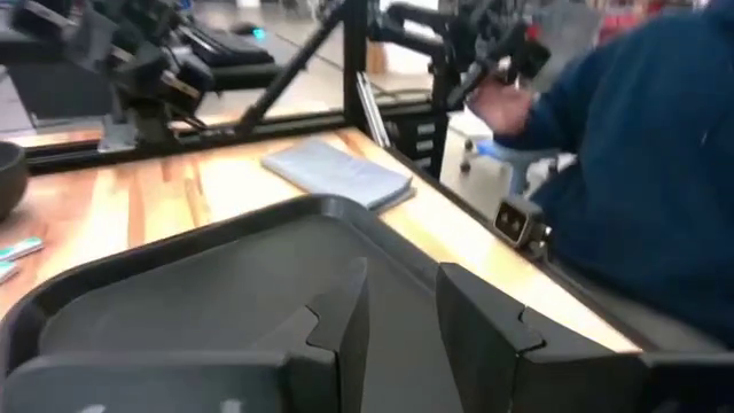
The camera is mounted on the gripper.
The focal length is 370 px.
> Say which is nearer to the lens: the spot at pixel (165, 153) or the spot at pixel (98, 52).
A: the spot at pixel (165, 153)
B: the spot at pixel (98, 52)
B: the spot at pixel (98, 52)
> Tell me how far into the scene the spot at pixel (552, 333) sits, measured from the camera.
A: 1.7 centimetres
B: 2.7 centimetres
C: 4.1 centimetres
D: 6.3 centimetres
D: 6.3 centimetres
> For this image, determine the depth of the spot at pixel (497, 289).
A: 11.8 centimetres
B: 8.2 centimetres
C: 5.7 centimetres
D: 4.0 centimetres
B: 8.2 centimetres
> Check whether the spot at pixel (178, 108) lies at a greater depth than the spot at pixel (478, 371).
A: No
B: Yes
B: Yes
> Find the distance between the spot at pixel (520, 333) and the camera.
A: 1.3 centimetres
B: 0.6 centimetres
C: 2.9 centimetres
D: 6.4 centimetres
D: 6.4 centimetres
